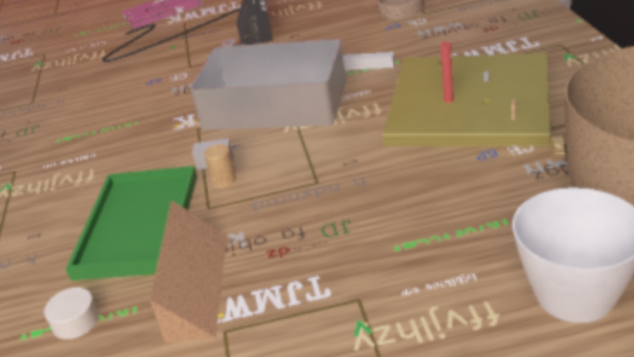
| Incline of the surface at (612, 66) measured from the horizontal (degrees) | 89° |
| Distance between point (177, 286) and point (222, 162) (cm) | 18 cm |
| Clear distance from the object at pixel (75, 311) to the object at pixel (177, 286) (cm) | 7 cm |
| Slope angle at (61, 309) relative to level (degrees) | 0° |
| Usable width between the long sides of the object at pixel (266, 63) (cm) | 11 cm |
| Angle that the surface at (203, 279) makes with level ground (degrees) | 49° |
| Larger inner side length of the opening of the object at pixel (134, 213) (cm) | 14 cm |
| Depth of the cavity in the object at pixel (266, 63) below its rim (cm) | 5 cm |
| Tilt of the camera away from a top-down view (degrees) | 55° |
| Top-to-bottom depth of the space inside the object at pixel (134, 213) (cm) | 1 cm |
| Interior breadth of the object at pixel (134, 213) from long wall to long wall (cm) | 9 cm |
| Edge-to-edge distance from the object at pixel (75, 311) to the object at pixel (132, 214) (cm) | 3 cm |
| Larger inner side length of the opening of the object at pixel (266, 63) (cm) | 16 cm |
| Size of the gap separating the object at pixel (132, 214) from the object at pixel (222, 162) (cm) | 2 cm |
